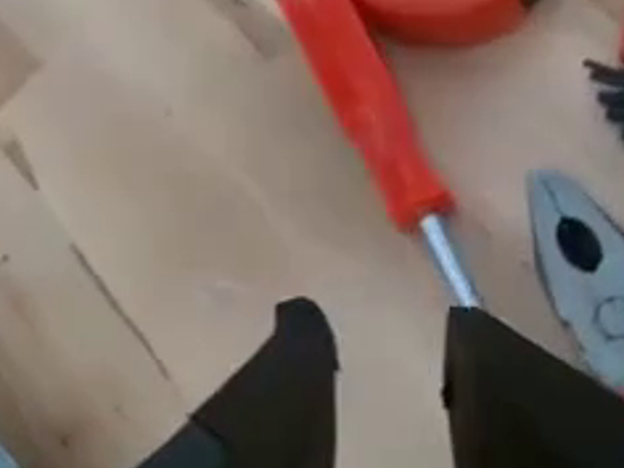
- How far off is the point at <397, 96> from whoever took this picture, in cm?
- 23.1 cm.
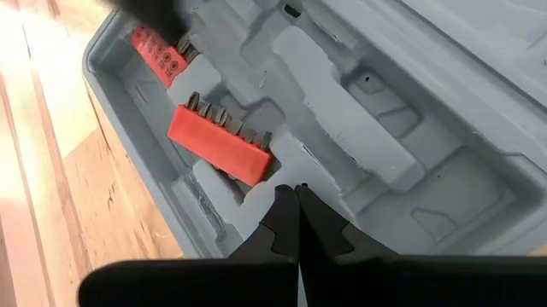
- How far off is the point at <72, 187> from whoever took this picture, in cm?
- 19.0 cm.
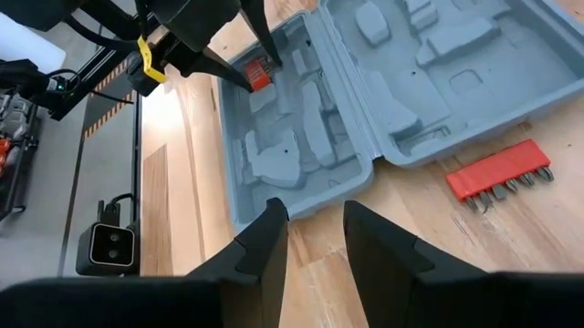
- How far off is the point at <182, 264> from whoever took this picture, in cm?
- 28.7 cm.
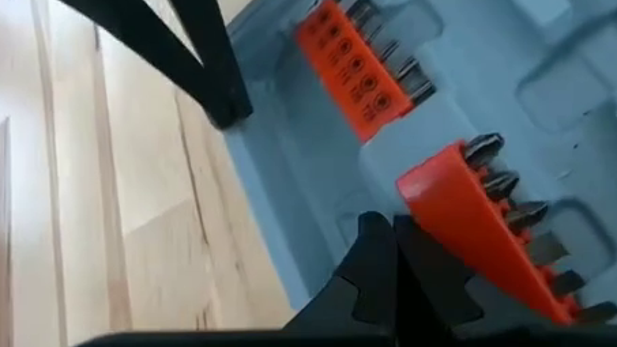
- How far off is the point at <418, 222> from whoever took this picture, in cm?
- 10.3 cm.
